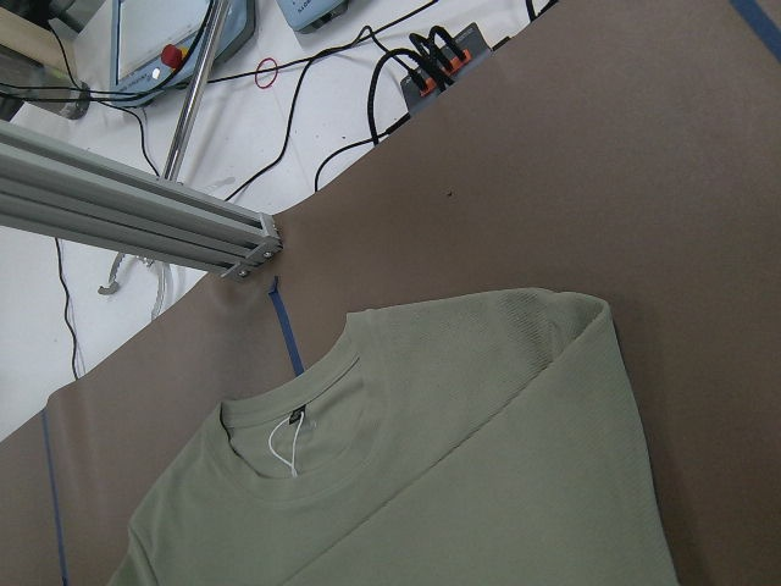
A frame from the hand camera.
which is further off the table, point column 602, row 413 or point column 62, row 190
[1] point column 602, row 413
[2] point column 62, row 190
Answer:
2
